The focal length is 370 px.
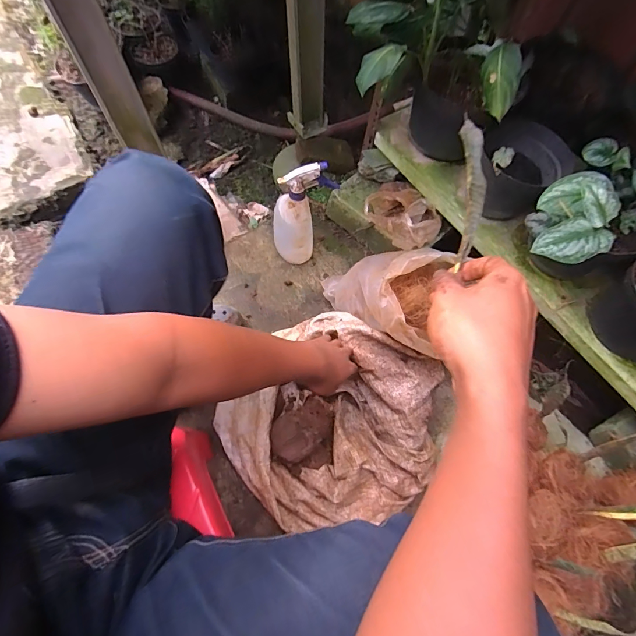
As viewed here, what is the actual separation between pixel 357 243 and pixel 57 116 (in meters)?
0.920

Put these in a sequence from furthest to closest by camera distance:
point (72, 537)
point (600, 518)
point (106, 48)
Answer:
point (106, 48) → point (600, 518) → point (72, 537)

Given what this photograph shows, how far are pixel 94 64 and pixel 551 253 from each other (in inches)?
37.87

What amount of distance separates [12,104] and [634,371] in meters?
1.638

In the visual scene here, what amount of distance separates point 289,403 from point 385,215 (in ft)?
1.528

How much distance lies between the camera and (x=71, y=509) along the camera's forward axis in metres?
0.337

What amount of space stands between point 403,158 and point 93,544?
852 millimetres

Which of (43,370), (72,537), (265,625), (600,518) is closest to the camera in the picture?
(43,370)

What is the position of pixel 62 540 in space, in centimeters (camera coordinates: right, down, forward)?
(-22.0, 19.2, 31.7)

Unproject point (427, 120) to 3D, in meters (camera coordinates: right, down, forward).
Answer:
(0.236, -0.425, 0.791)

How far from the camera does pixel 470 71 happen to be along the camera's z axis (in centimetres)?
71.4

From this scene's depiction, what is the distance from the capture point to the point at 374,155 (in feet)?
2.830

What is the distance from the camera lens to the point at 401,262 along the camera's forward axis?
1.909 ft

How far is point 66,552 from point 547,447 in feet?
2.355

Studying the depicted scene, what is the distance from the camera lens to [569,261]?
493 mm

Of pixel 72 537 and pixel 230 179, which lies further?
pixel 230 179

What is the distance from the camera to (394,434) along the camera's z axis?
64.4 cm

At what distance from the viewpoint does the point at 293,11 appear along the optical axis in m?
0.820

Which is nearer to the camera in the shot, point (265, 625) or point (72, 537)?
point (265, 625)

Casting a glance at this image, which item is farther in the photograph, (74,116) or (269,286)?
(74,116)

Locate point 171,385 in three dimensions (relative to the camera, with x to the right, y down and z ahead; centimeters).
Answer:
(-12.0, 5.5, 30.2)

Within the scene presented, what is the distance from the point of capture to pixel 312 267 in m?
0.874

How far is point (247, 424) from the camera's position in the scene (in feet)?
2.066
